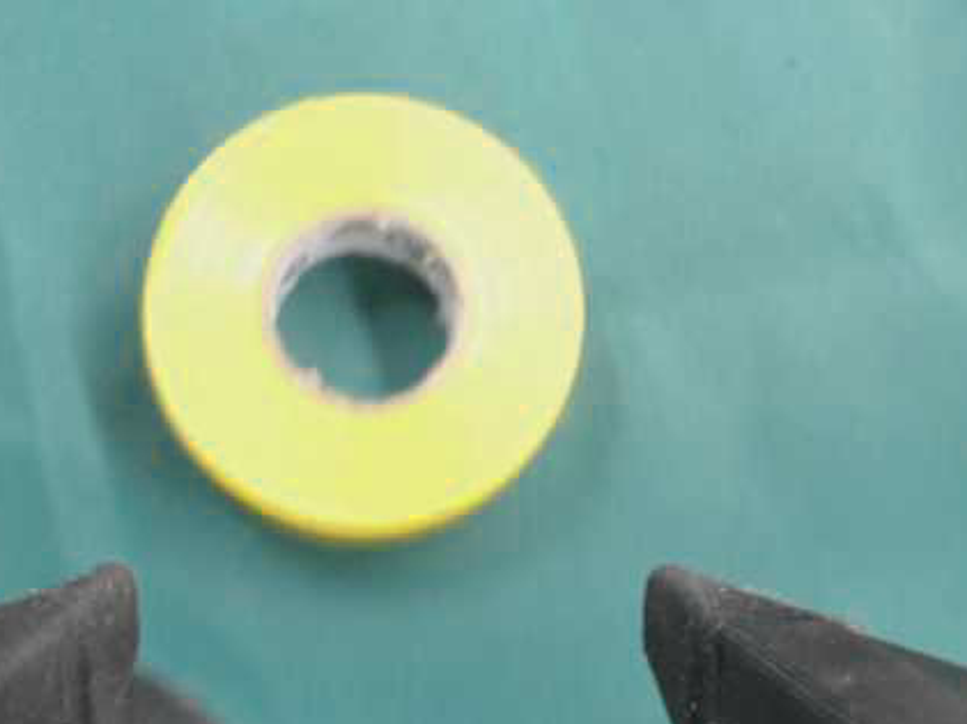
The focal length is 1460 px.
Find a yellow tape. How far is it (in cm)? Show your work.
Position in the image: (396, 178)
Edge pixels: (240, 496), (484, 131)
Span in pixels = √((484 − 240)² + (496 − 131)²) = 439 px
True span ≈ 7.5 cm
Distance from the camera = focal length × true span / span in pixels = 1460 × 7.5 / 439 = 24.9 cm
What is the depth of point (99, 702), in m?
0.149
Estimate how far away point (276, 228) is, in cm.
24.7
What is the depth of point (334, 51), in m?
0.273
